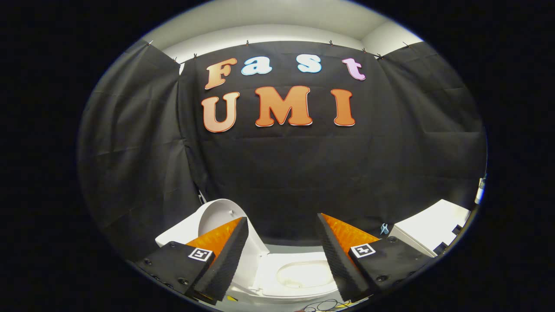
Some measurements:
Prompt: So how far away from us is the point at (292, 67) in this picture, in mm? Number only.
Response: 923

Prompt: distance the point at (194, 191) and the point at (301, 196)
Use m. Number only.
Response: 0.864

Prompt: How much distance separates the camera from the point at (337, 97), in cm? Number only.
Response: 92.8

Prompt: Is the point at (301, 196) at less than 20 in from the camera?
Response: no

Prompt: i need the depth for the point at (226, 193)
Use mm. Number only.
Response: 1111

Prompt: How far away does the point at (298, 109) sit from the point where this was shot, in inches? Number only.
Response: 36.9

